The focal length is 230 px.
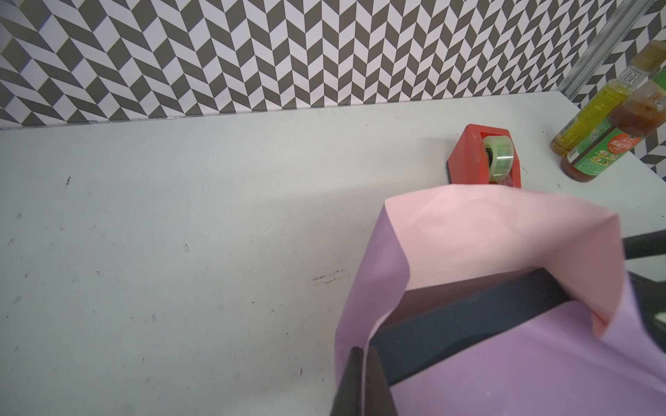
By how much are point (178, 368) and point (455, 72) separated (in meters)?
0.59

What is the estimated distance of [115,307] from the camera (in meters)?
0.22

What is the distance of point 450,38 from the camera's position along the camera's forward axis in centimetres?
41.6

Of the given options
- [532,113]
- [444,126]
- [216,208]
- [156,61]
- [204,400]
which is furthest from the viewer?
[532,113]

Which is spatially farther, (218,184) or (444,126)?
(444,126)

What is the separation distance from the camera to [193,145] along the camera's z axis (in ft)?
1.11

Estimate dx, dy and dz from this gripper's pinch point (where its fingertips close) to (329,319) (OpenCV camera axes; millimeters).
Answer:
(-24, 39, 135)

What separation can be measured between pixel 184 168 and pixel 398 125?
1.115 feet

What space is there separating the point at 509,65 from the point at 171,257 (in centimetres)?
65.9

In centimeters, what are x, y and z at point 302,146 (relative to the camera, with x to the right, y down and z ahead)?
(-8.0, -10.9, 36.0)

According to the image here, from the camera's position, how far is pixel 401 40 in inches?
15.67

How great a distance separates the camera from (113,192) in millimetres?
281

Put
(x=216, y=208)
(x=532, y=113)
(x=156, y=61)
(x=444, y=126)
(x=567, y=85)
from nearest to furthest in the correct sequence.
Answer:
(x=216, y=208)
(x=156, y=61)
(x=444, y=126)
(x=532, y=113)
(x=567, y=85)

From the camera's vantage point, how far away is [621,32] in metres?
0.47

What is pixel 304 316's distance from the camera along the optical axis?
22.9cm

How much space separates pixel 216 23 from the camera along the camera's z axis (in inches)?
12.88

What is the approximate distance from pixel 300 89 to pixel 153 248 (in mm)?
322

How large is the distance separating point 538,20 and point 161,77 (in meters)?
0.65

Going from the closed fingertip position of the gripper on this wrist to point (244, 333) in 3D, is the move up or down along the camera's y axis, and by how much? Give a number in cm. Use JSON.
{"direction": "down", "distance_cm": 4.6}

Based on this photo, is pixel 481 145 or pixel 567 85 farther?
pixel 567 85

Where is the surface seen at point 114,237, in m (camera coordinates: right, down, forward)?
(-0.259, 0.016, 0.251)

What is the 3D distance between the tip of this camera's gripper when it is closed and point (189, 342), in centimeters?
19.2

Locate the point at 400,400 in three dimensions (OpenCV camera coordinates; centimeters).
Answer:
(2.5, 9.2, 12.8)

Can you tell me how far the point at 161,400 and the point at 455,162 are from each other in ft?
1.29

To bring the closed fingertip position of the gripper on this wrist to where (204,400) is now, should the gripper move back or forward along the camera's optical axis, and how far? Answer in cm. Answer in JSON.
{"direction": "forward", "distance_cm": 9.3}

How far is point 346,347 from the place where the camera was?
0.10 metres

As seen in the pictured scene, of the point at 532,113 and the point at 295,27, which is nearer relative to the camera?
the point at 295,27
